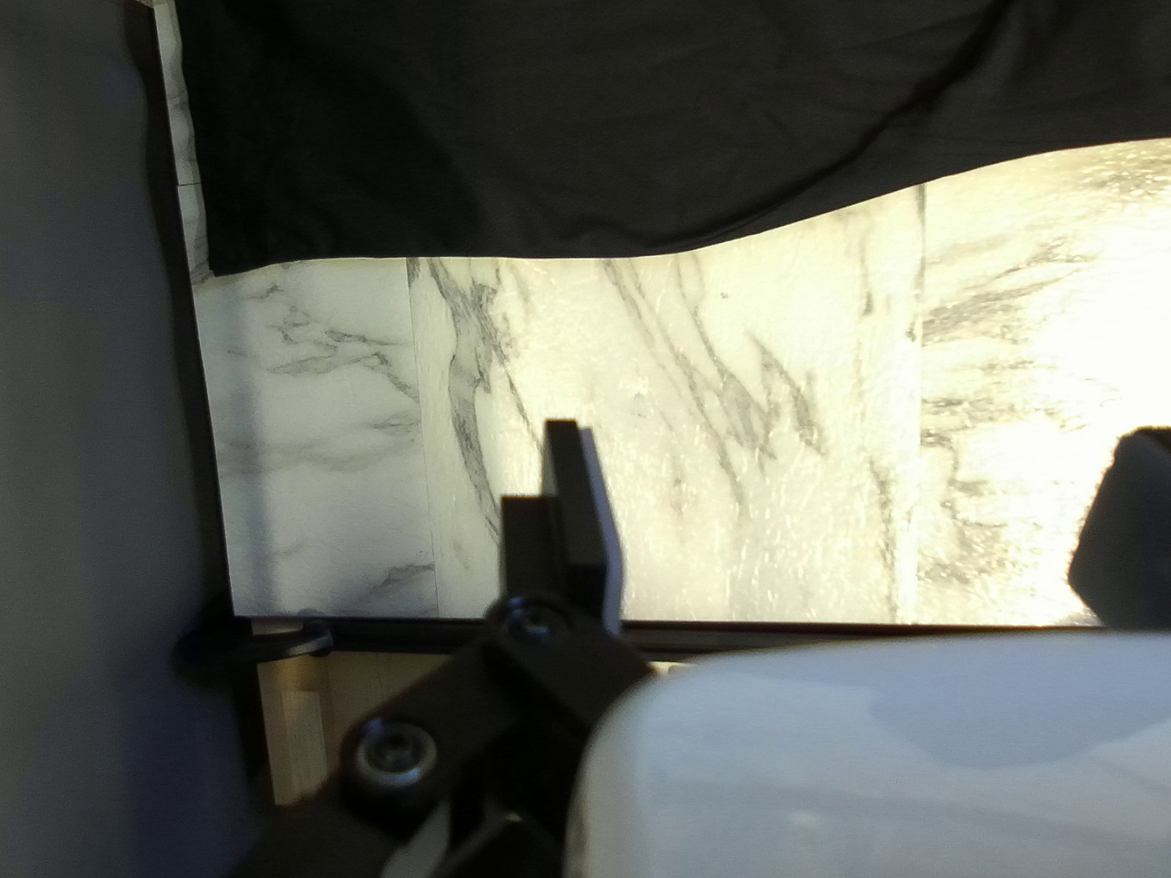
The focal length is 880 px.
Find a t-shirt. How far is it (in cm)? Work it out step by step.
Pixel: (465, 147)
Opposite edges: (197, 136), (1168, 136)
Span in pixels = 1168 - 197 = 971 px
Real span ~ 56.1 cm
Depth = focal length * real span / span in pixels = 880 * 56.1 / 971 = 50.8 cm
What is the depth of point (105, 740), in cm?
55.8
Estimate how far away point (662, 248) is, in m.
0.530
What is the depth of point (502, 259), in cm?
55.4
